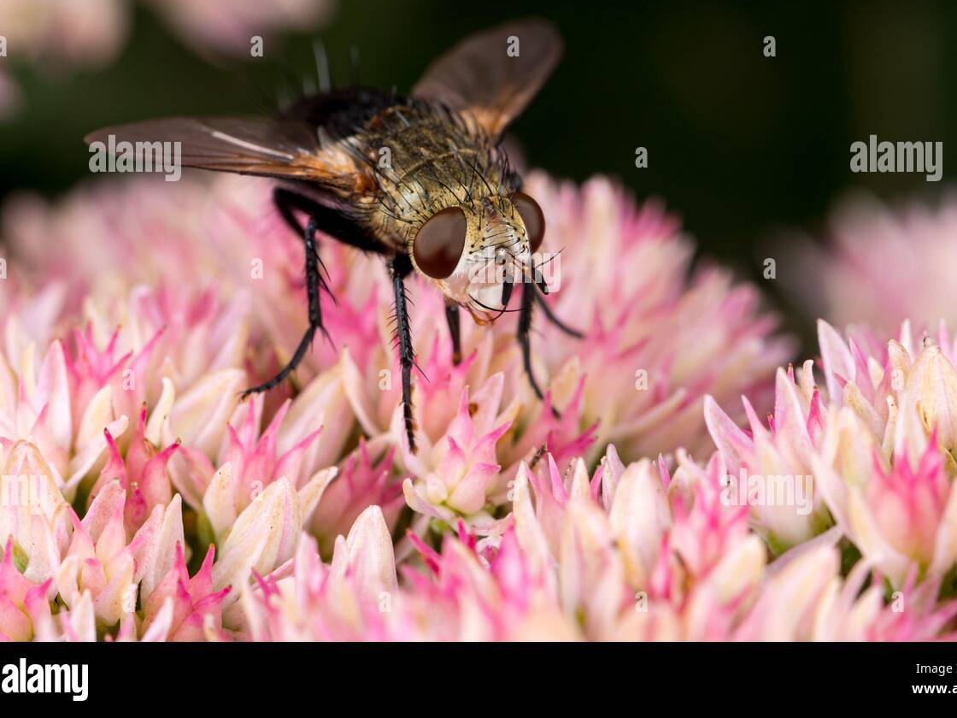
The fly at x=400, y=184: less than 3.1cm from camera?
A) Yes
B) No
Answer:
B
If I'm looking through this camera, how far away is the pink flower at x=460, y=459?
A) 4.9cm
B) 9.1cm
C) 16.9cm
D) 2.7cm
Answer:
A
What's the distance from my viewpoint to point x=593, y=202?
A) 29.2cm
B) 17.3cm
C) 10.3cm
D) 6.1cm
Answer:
D
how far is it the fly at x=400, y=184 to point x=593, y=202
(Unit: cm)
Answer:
0.8cm.
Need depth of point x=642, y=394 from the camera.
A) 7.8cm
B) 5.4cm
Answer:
B
